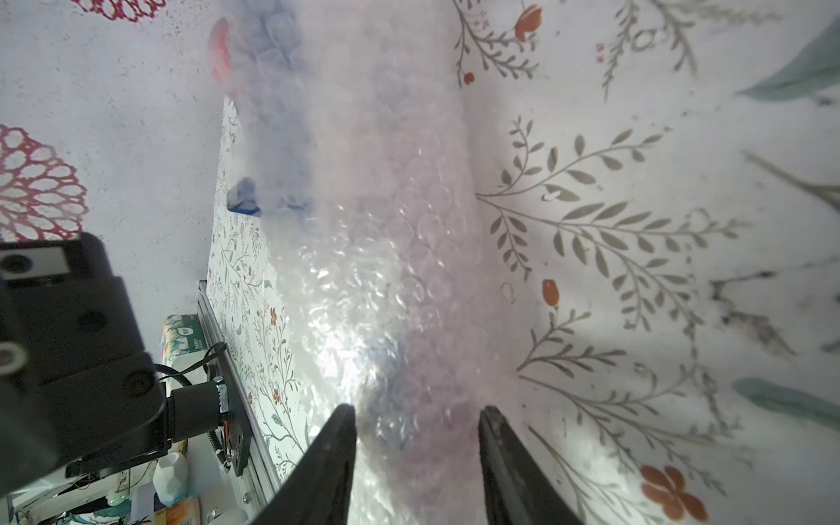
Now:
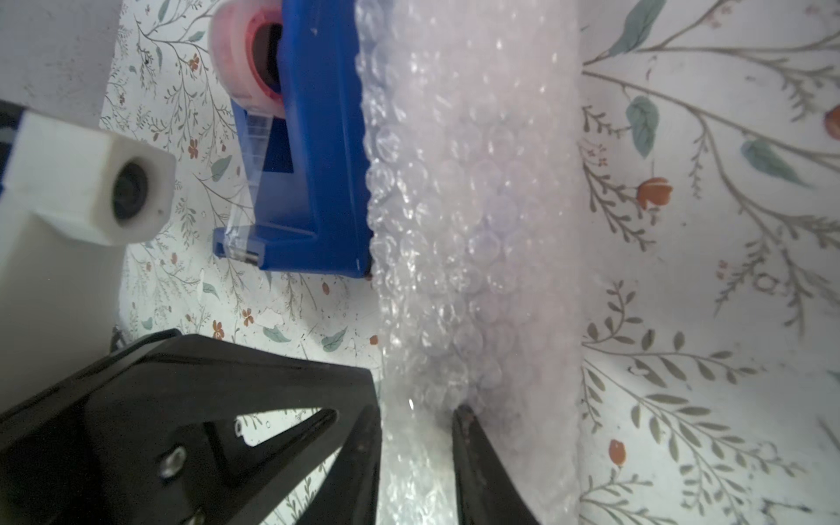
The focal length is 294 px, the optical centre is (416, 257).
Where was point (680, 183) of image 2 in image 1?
[547, 0]
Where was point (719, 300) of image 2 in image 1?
[605, 83]
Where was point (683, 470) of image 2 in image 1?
[616, 284]
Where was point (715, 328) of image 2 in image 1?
[608, 113]
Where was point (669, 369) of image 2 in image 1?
[578, 178]
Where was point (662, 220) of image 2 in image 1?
[540, 41]
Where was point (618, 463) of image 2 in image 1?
[554, 304]
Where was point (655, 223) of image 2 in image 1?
[535, 47]
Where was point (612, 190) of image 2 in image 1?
[496, 42]
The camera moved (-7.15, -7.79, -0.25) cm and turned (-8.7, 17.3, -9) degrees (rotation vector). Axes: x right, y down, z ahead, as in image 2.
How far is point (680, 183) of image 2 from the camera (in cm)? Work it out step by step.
Match in image 1: (547, 0)
Lens distortion: small, but non-square pixels can throw off triangulation
Depth ~ 11.5 cm
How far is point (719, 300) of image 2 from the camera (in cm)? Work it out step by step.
Match in image 1: (605, 83)
Lens distortion: small, but non-square pixels can throw off triangulation
Depth ~ 11.0 cm
